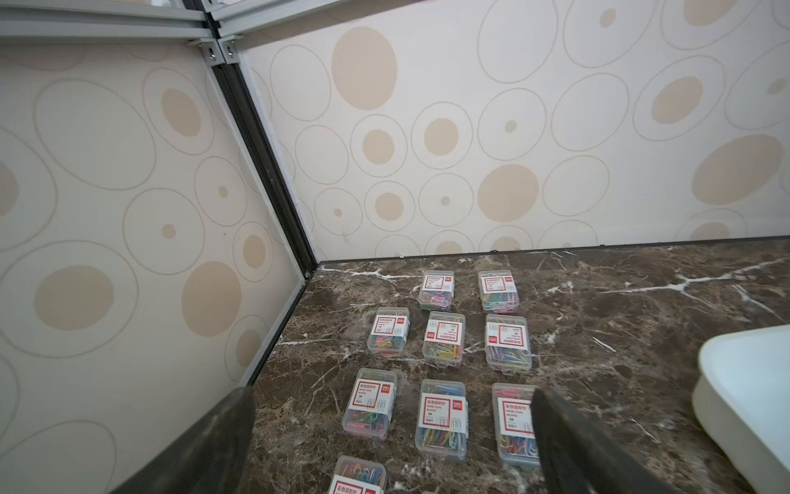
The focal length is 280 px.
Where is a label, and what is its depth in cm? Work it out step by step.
Position in the image: (442, 408)
Edges: (419, 410), (467, 416)
Apparent size = √((467 − 419)² + (416 − 410)²) = 48 px
Real size ≈ 5.0 cm
Depth = focal length × real size ÷ apparent size = 280 × 5.0 ÷ 48 = 29.2 cm
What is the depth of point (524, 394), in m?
0.298
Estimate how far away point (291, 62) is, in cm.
44.4
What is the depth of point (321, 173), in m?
0.539
